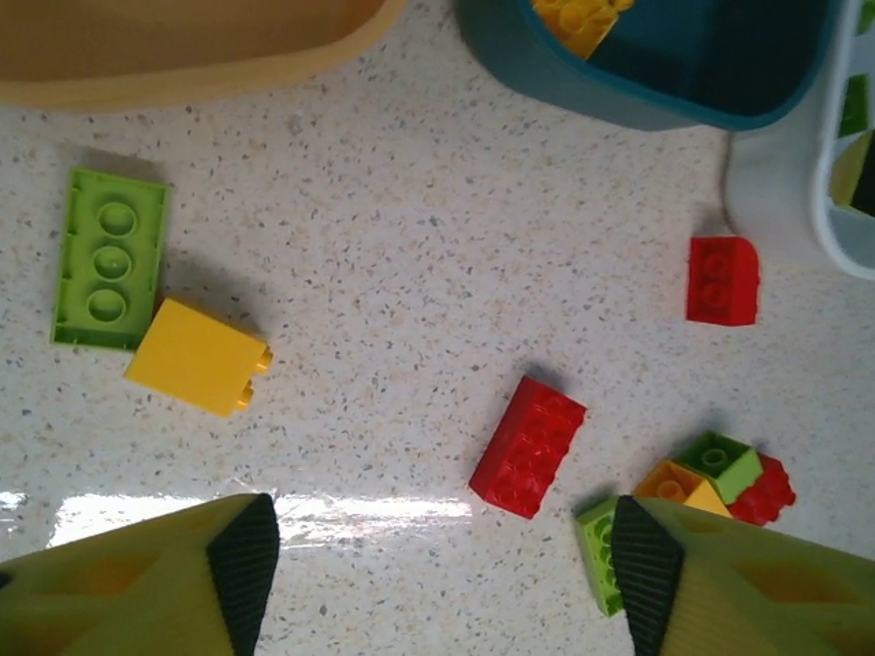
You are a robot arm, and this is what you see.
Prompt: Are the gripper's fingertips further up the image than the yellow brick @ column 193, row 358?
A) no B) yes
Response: A

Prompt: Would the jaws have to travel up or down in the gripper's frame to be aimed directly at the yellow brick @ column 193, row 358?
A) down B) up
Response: A

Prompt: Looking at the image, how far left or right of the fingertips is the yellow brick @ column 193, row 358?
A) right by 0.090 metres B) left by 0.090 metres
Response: B

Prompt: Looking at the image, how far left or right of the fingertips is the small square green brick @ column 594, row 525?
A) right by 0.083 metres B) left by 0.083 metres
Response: A

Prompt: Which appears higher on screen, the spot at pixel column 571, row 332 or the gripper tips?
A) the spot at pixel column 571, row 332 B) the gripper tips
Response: A

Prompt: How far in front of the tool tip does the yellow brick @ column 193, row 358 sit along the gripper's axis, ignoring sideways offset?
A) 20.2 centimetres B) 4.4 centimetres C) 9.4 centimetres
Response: C

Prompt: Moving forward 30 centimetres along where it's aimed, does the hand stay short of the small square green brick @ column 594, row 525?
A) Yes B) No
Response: B

